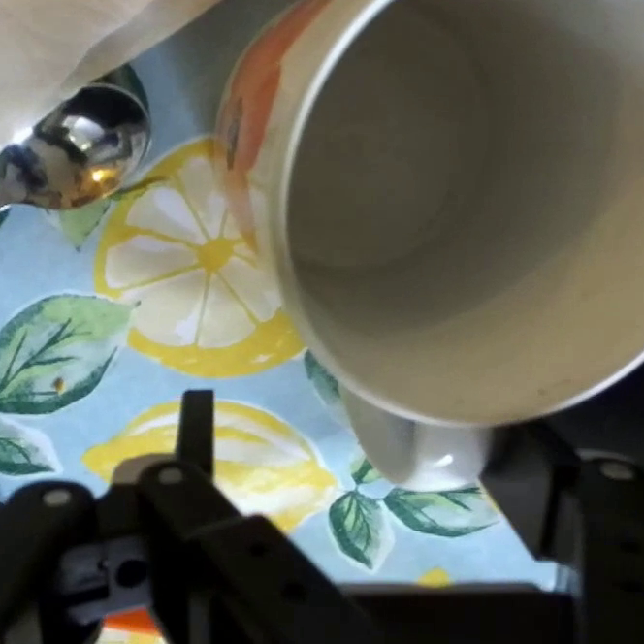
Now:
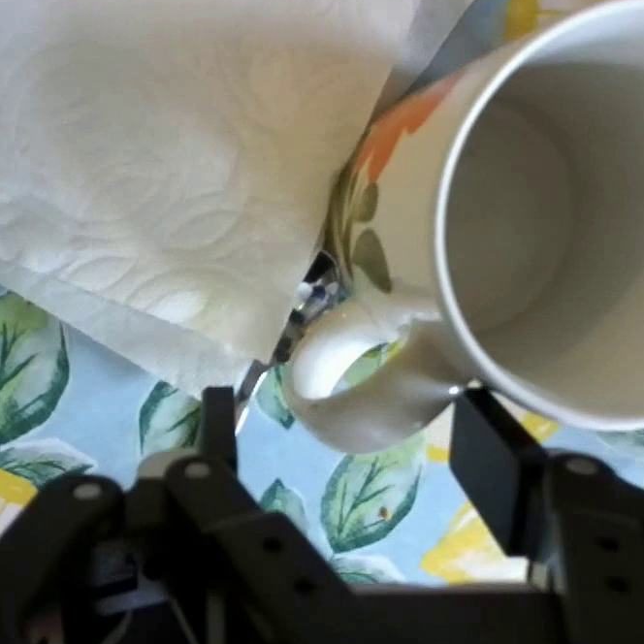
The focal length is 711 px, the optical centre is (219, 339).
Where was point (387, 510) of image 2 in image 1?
[63, 383]
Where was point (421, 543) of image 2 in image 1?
[91, 434]
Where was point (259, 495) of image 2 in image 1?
out of view
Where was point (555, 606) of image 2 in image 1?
on the gripper
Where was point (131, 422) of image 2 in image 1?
out of view
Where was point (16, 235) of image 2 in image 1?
out of view
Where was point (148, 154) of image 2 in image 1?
out of view
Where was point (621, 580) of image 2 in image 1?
on the gripper
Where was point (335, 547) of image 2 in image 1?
out of view
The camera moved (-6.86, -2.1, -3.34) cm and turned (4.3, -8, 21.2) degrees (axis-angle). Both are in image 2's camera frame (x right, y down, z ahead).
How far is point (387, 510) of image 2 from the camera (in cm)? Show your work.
Same point in image 1: (63, 383)
Lens distortion: small
Without the rotation = (63, 383) rotated by (-4.3, 8, -21.2) degrees = (197, 470)
Shift in x = 197 - 387 = -190 px
Pixels from centre = 197 - 219 = -22 px
Depth = (focal length · move right - pixels from centre · move ahead) / shift = (711 · (-6.86) - (-22) · (-3.34)) / (-190) = (-4877.46 - 73.48) / (-190) = -4950.94 / (-190) = 26.1 cm
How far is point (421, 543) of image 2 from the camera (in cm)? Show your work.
Same point in image 1: (91, 434)
Lens distortion: small
Without the rotation = (91, 434) rotated by (-4.3, 8, -21.2) degrees = (241, 508)
Shift in x = 241 - 421 = -180 px
Pixels from centre = 241 - 219 = 22 px
Depth = (focal length · move right - pixels from centre · move ahead) / shift = (711 · (-6.86) - 22 · (-3.34)) / (-180) = (-4877.46 - (-73.48)) / (-180) = -4803.98 / (-180) = 26.7 cm
